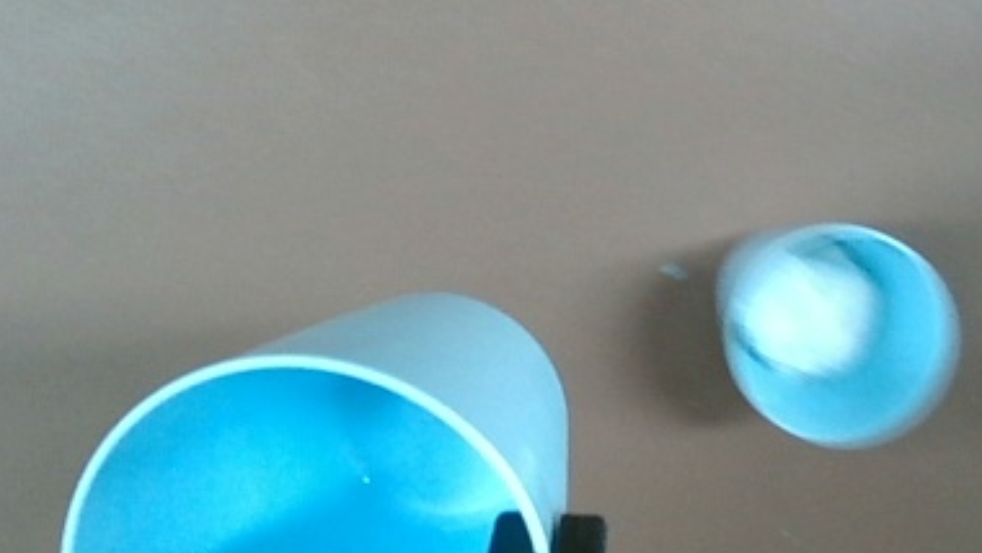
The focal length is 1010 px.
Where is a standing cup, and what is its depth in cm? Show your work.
Position in the image: (841, 332)
Edge pixels: (723, 354), (958, 317)
Apparent size = sqrt((958 - 723)^2 + (354 - 317)^2) = 238 px
True size: about 8.8 cm
Distance from the camera = focal length * true size / apparent size = 1010 * 8.8 / 238 = 37.3 cm
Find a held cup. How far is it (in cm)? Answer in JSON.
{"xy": [308, 492], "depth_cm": 20.2}
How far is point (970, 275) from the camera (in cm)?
43.2
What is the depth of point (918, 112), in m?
0.421
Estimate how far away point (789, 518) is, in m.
0.442
